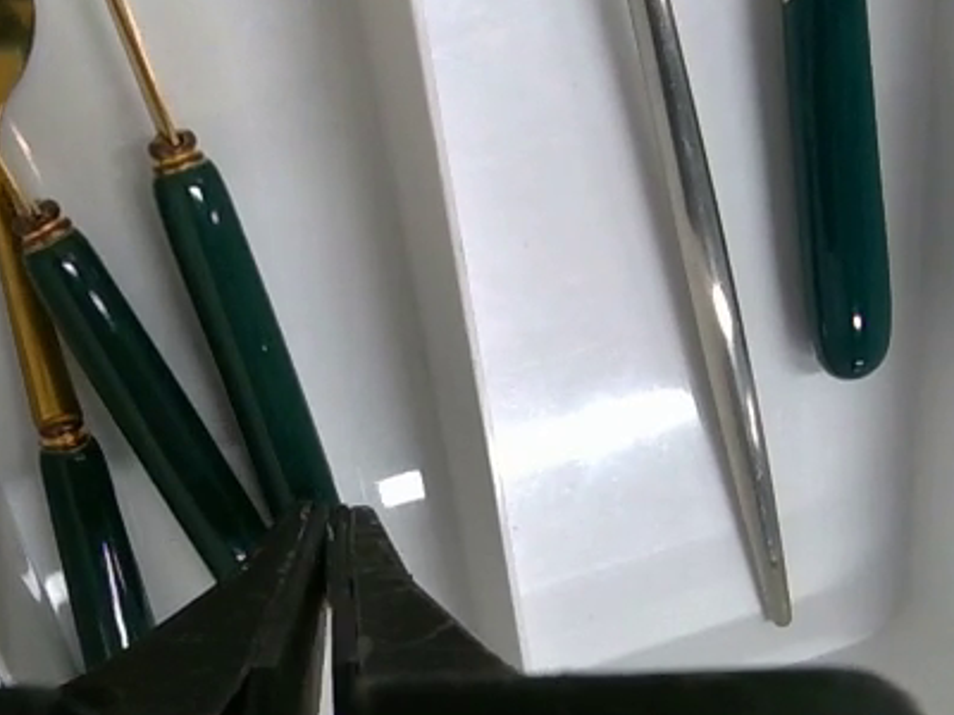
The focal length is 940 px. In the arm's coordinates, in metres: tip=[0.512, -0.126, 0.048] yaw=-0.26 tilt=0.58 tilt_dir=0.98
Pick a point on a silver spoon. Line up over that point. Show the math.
Silver spoon: pixel (690, 218)
Spot straight below the gripper: (314, 494)
Error right in the image ~ 0.067 m
Error up in the image ~ 0.044 m
Image right, in the arm's axes = (cos(yaw), sin(yaw)) = (cos(-0.26), sin(-0.26)) = (0.966, -0.257)
Image up, in the arm's axes = (-sin(yaw), cos(yaw)) = (0.257, 0.966)
Move = error right * image right + error up * image up = 0.067 * (0.966, -0.257) + 0.044 * (0.257, 0.966) = (0.076, 0.025) m
Target = tip + move = (0.512, -0.126) + (0.076, 0.025) = (0.588, -0.101) m
Length of the move = sqrt(0.076**2 + 0.025**2) = 0.080 m
Already lined up (within 0.02 m)? 0.080 >= 0.02, so no
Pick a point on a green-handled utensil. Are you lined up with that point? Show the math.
Green-handled utensil: pixel (838, 122)
Spot straight below the gripper: (314, 494)
Error right in the image ~ 0.090 m
Error up in the image ~ 0.059 m
Image right, in the arm's axes = (cos(yaw), sin(yaw)) = (cos(-0.26), sin(-0.26)) = (0.966, -0.257)
Image up, in the arm's axes = (-sin(yaw), cos(yaw)) = (0.257, 0.966)
Move = error right * image right + error up * image up = 0.090 * (0.966, -0.257) + 0.059 * (0.257, 0.966) = (0.102, 0.034) m
Target = tip + move = (0.512, -0.126) + (0.102, 0.034) = (0.614, -0.092) m
Length of the move = sqrt(0.102**2 + 0.034**2) = 0.108 m
Lined up (within 0.02 m)? 0.108 >= 0.02, so no
